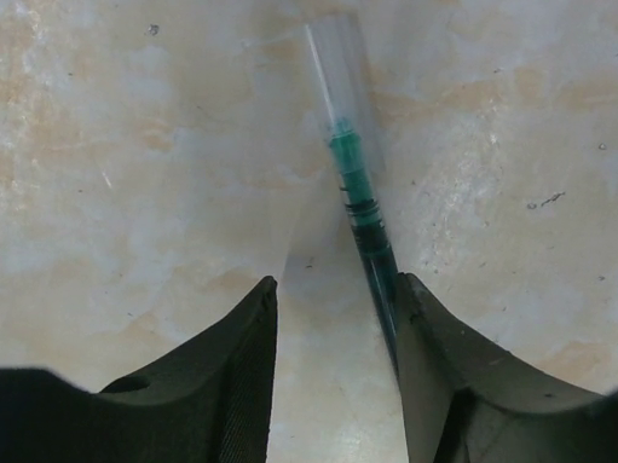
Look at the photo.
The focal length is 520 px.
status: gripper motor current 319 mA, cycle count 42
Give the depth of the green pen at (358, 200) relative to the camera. 15.0 cm
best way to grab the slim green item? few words Gently pinch across its barrel
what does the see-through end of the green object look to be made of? It looks like clear plastic.
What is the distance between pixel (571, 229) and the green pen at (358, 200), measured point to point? 6.8 cm
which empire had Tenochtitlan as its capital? Tenochtitlan was the capital of the Aztec Empire.
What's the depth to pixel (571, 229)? 15.7 cm
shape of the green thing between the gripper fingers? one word Cylindrical
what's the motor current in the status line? 319 mA
